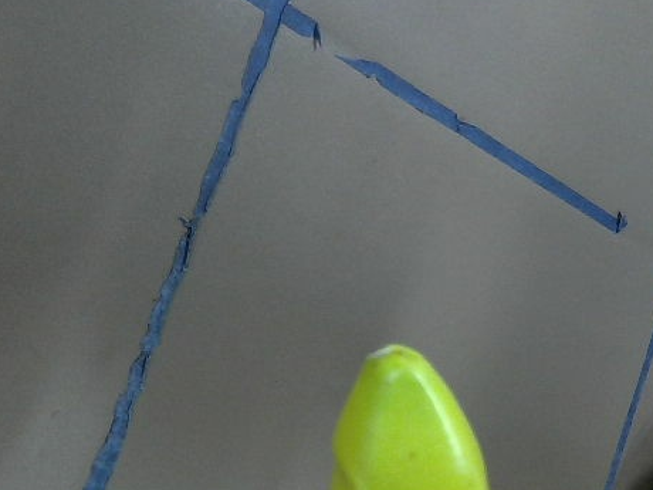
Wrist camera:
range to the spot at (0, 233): 26.6 centimetres.
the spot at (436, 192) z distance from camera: 38.1 centimetres.
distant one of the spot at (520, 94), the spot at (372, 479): The spot at (520, 94).
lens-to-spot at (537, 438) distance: 45.7 centimetres.
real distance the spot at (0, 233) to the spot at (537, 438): 36.5 centimetres.
